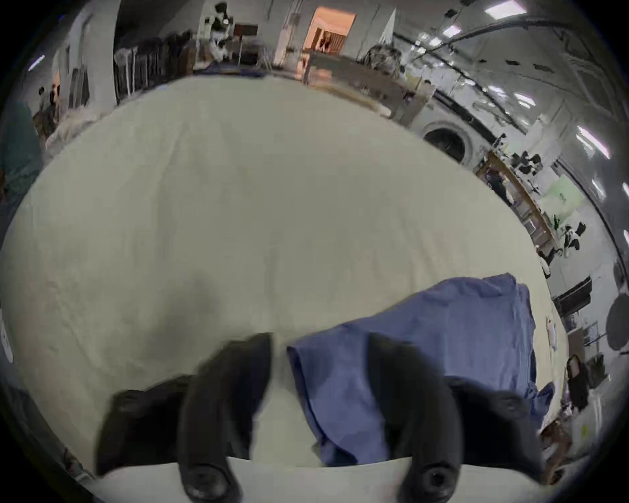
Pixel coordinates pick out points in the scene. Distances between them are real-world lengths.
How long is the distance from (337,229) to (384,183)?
155 mm

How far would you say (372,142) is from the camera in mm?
386

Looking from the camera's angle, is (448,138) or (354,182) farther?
(448,138)

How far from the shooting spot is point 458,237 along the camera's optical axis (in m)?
0.298

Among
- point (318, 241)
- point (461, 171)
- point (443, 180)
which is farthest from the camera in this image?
point (461, 171)

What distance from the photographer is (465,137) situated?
0.856 meters

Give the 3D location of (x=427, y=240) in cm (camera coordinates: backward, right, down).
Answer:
(-25.8, 17.2, -1.7)

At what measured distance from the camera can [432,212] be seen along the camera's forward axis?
306 millimetres

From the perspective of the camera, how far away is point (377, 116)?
22.97 inches

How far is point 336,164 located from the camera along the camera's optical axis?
0.279 meters

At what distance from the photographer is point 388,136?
46.4cm

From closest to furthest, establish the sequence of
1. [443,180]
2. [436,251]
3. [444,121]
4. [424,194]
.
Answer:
[436,251]
[424,194]
[443,180]
[444,121]

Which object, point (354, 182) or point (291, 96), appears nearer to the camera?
point (354, 182)

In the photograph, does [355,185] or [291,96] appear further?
[291,96]

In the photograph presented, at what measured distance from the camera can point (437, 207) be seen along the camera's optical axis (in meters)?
0.321

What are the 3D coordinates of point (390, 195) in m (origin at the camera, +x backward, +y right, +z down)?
(-0.283, 0.122, -0.090)

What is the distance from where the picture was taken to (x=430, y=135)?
3.224 feet

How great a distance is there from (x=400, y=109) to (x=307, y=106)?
1.173 meters

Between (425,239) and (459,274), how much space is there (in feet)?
0.284

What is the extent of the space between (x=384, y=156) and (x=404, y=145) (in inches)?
7.34

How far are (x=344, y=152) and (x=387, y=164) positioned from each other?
101mm

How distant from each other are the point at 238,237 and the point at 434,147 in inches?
33.43

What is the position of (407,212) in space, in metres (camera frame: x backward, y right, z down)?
(-0.276, 0.149, -0.062)
